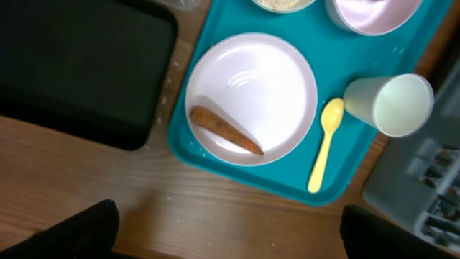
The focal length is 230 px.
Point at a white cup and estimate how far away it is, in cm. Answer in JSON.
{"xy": [389, 101], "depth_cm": 29.8}
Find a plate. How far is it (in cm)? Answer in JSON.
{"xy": [253, 83], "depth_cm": 33.7}
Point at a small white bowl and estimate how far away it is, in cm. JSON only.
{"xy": [369, 17], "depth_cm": 32.7}
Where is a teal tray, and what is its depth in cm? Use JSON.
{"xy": [347, 56], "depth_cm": 34.4}
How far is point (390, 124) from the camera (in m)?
0.298
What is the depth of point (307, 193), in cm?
40.0
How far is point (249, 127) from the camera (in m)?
0.354
